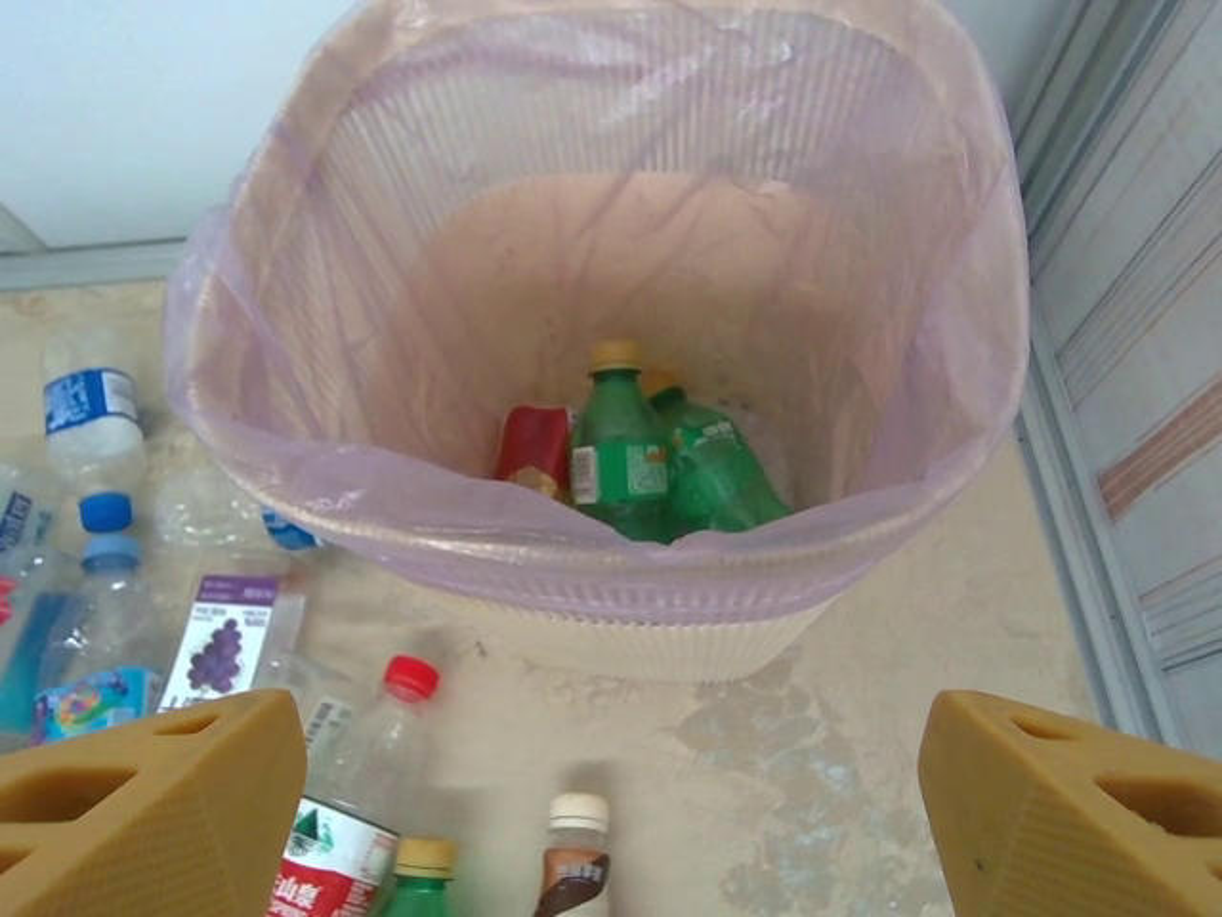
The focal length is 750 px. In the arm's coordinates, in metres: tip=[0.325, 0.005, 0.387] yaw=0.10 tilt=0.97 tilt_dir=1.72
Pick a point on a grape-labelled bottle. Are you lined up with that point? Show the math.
Grape-labelled bottle: pixel (231, 640)
Where the gripper would land if lowered vertically: (663, 830)
Error right in the image ≈ -0.257 m
Error up in the image ≈ 0.100 m
Image right, in the arm's axes = (cos(yaw), sin(yaw)) = (cos(0.10), sin(0.10)) = (0.995, 0.100)
Image up, in the arm's axes = (-sin(yaw), cos(yaw)) = (-0.100, 0.995)
Move = error right × image right + error up × image up = -0.257 × (0.995, 0.100) + 0.100 × (-0.100, 0.995) = (-0.266, 0.074) m
New position = tip + move = (0.325, 0.005) + (-0.266, 0.074) = (0.059, 0.079) m
Length of the move = √((-0.266)² + 0.074²) = 0.276 m
Lined up (within 0.02 m)? 0.276 ≥ 0.02, so no
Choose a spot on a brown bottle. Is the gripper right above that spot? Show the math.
Brown bottle: pixel (569, 870)
Where the gripper would land if lowered vertically: (663, 830)
Error right in the image ≈ -0.048 m
Error up in the image ≈ -0.019 m
Image right, in the arm's axes = (cos(yaw), sin(yaw)) = (cos(0.10), sin(0.10)) = (0.995, 0.100)
Image up, in the arm's axes = (-sin(yaw), cos(yaw)) = (-0.100, 0.995)
Move = error right × image right + error up × image up = -0.048 × (0.995, 0.100) + (-0.019) × (-0.100, 0.995) = (-0.046, -0.024) m
New position = tip + move = (0.325, 0.005) + (-0.046, -0.024) = (0.279, -0.019) m
Length of the move = √((-0.046)² + (-0.024)²) = 0.052 m
Lined up (within 0.02 m)? 0.052 ≥ 0.02, so no
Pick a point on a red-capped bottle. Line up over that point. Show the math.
Red-capped bottle: pixel (365, 767)
Where the gripper would land if lowered vertically: (663, 830)
Error right in the image ≈ -0.167 m
Error up in the image ≈ 0.031 m
Image right, in the arm's axes = (cos(yaw), sin(yaw)) = (cos(0.10), sin(0.10)) = (0.995, 0.100)
Image up, in the arm's axes = (-sin(yaw), cos(yaw)) = (-0.100, 0.995)
Move = error right × image right + error up × image up = -0.167 × (0.995, 0.100) + 0.031 × (-0.100, 0.995) = (-0.169, 0.014) m
New position = tip + move = (0.325, 0.005) + (-0.169, 0.014) = (0.156, 0.019) m
Length of the move = √((-0.169)² + 0.014²) = 0.170 m
Lined up before the move (within 0.02 m)? 0.170 ≥ 0.02, so no
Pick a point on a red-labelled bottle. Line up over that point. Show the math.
Red-labelled bottle: pixel (537, 446)
Where the gripper would land if lowered vertically: (663, 830)
Error right in the image ≈ -0.070 m
Error up in the image ≈ 0.210 m
Image right, in the arm's axes = (cos(yaw), sin(yaw)) = (cos(0.10), sin(0.10)) = (0.995, 0.100)
Image up, in the arm's axes = (-sin(yaw), cos(yaw)) = (-0.100, 0.995)
Move = error right × image right + error up × image up = -0.070 × (0.995, 0.100) + 0.210 × (-0.100, 0.995) = (-0.091, 0.202) m
New position = tip + move = (0.325, 0.005) + (-0.091, 0.202) = (0.234, 0.207) m
Length of the move = √((-0.091)² + 0.202²) = 0.222 m
Lined up before the move (within 0.02 m)? 0.222 ≥ 0.02, so no
